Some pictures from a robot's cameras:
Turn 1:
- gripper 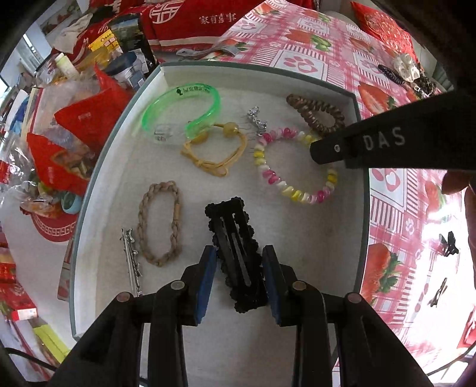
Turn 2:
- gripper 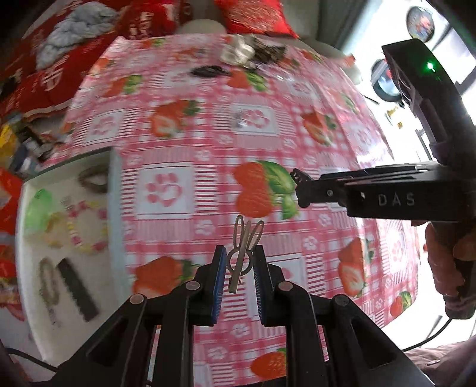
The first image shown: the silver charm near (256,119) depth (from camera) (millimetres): 154
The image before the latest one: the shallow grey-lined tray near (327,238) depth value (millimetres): 132
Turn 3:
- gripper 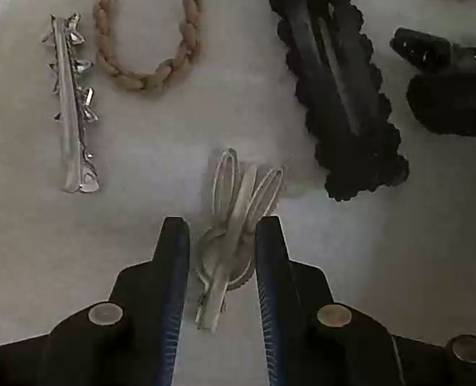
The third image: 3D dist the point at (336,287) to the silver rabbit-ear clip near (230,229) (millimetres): 38
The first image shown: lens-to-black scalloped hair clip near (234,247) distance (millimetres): 123
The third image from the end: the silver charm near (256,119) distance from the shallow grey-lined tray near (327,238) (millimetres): 120
